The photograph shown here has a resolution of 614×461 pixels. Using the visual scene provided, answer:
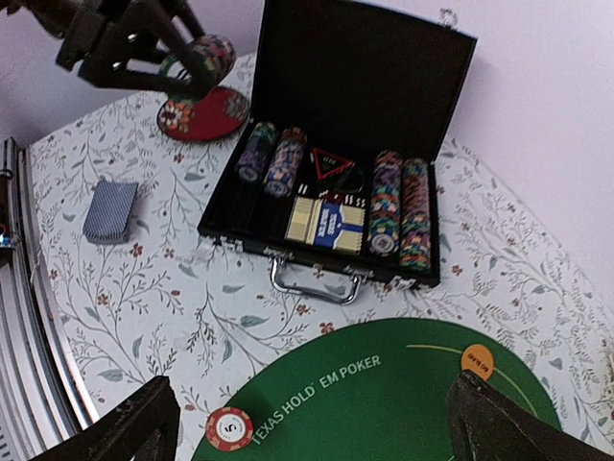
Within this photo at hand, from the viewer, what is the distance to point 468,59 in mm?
375

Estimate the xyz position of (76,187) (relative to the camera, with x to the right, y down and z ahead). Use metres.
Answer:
(-0.359, -0.063, 0.416)

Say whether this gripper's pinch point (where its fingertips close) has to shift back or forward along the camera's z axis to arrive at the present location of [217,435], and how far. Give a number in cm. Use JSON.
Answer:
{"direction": "forward", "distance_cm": 14.8}

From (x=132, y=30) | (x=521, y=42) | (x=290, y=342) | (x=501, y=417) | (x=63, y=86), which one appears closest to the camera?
(x=501, y=417)

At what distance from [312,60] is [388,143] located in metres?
0.167

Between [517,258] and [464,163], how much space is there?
196 mm

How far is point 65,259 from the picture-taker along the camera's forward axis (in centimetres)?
35.4

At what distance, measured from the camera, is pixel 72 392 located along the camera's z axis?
0.925 feet

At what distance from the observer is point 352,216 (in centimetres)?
40.6

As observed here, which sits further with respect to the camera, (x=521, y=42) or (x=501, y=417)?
(x=521, y=42)

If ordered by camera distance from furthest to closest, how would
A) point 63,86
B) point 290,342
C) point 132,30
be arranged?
point 63,86 → point 290,342 → point 132,30

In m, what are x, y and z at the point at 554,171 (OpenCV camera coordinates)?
(0.408, -0.094, 0.430)

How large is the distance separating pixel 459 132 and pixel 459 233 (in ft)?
0.760

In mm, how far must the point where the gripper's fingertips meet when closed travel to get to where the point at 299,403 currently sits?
248

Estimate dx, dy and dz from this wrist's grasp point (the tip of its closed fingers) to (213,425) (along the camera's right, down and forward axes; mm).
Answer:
(-86, 123, 153)

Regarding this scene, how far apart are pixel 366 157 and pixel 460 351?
0.300 m

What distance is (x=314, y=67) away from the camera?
0.427 meters

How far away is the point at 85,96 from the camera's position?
1.698ft

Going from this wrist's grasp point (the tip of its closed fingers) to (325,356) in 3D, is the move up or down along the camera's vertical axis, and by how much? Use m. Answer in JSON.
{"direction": "down", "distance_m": 0.086}

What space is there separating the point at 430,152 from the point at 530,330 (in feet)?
1.006

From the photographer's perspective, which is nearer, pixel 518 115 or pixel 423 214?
pixel 423 214

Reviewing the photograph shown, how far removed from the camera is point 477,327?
1.222ft

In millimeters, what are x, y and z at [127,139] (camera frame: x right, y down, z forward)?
(-305, -149, 480)

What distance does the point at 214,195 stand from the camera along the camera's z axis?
15.62 inches

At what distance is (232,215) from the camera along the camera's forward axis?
405 mm

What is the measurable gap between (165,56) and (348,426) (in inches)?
14.95

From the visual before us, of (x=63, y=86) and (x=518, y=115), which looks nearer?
(x=518, y=115)
